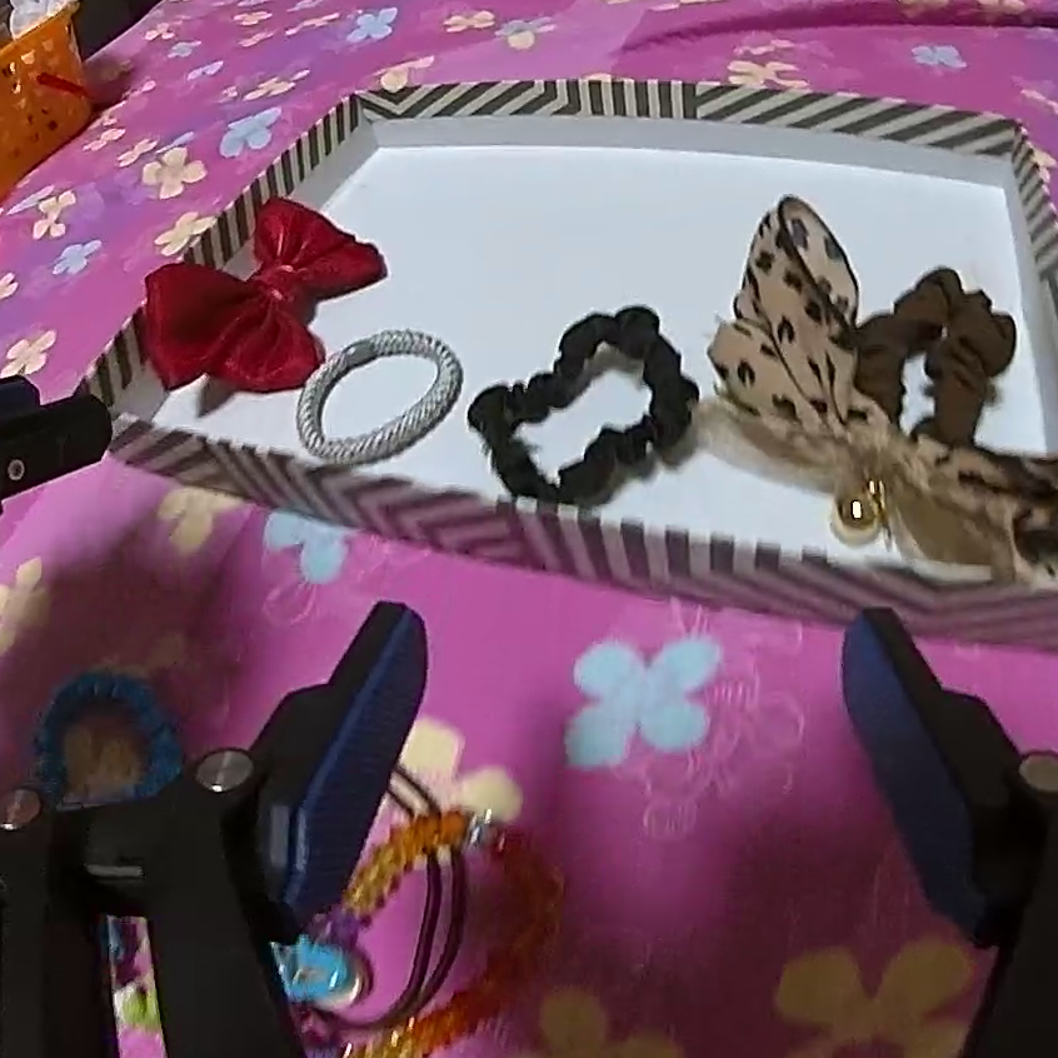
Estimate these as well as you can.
Q1. If the black scrunchie at (505, 407) stays put and the red bow at (206, 323) is nudged sideways toward it, is the red bow at (206, 323) nudged left or right?
A1. right

Q2. If the red bow at (206, 323) and the leopard bow at (1033, 520) traded places in a tray, with the leopard bow at (1033, 520) moving to where the red bow at (206, 323) is, which way in the image would the leopard bow at (1033, 520) move, right or left?
A2. left

Q3. Suppose a toy car drives from the brown ruffled scrunchie at (943, 323) straight to the photo's right side. Does it have to cross the middle of the photo?
A3. no

Q4. With scissors working up from the picture's bottom, which of the leopard bow at (1033, 520) or the brown ruffled scrunchie at (943, 323) do they reach first?
A4. the leopard bow

Q5. Which has fewer pixel columns between it and the image's right edge: the black scrunchie at (505, 407) or the leopard bow at (1033, 520)?
A5. the leopard bow

Q6. Suppose the picture is drawn on a screen starting at its top row. Which shows up first, the brown ruffled scrunchie at (943, 323) or the leopard bow at (1033, 520)?
A6. the brown ruffled scrunchie

